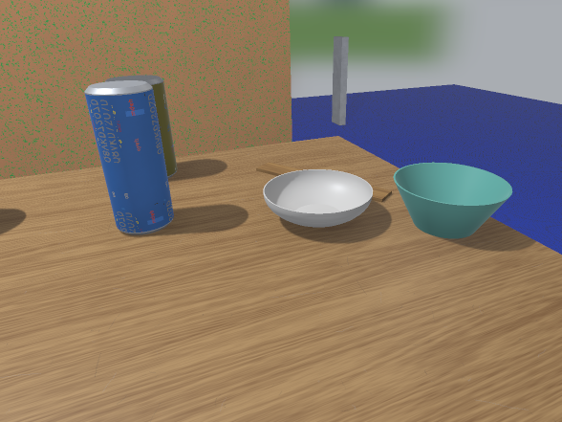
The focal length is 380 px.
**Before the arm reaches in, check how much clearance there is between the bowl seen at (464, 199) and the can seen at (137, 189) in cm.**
21.4

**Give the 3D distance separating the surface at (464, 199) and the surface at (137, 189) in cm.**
31.4

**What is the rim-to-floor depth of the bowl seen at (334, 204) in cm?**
2.8

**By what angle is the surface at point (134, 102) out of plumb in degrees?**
0

